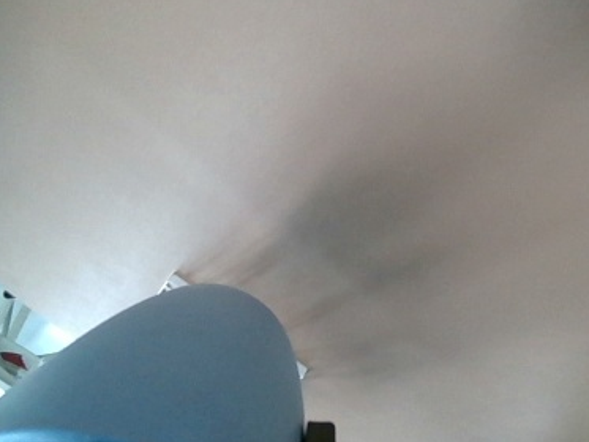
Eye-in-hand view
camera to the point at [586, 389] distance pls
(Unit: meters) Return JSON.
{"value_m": 0.552}
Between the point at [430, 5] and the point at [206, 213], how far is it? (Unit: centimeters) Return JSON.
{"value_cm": 36.5}
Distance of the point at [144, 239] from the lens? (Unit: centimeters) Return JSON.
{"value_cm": 78.1}
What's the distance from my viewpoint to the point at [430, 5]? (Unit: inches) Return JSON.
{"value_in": 14.8}
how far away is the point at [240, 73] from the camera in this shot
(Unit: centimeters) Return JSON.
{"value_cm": 49.7}
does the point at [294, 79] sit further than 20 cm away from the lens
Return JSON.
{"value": true}
